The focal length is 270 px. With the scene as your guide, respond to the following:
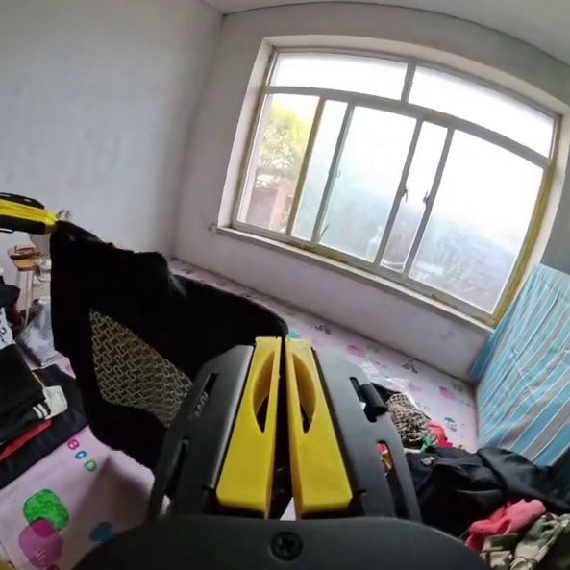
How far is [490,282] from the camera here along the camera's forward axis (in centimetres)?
170.7

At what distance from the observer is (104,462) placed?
576mm

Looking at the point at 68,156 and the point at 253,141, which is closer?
the point at 68,156

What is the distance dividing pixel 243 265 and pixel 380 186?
1300 mm

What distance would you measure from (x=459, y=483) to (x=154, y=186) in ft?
8.80

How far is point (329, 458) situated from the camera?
60 millimetres

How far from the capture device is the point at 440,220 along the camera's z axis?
1.80 metres

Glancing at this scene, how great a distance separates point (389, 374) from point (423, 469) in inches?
40.62

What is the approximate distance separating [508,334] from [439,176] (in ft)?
3.90

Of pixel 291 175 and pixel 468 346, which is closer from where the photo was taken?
pixel 468 346

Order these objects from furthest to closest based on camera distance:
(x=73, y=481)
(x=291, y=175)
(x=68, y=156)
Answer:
(x=291, y=175) → (x=68, y=156) → (x=73, y=481)

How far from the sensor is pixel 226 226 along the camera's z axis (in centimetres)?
246.3

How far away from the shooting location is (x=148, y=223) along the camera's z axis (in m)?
2.24

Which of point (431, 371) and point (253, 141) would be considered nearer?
point (431, 371)

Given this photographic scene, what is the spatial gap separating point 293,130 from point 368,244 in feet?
3.71

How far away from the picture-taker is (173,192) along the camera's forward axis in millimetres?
2378

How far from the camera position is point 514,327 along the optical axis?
4.265 feet

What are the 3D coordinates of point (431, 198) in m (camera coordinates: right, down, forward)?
(1.063, -0.671, 1.798)

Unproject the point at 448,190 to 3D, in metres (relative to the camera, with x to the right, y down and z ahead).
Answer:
(1.179, -0.730, 1.732)

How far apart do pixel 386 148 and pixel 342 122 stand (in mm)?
398

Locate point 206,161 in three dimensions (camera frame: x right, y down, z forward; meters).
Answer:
(-0.689, -1.130, 2.265)

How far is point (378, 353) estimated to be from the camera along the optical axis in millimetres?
1808

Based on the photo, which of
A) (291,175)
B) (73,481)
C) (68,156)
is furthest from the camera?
(291,175)
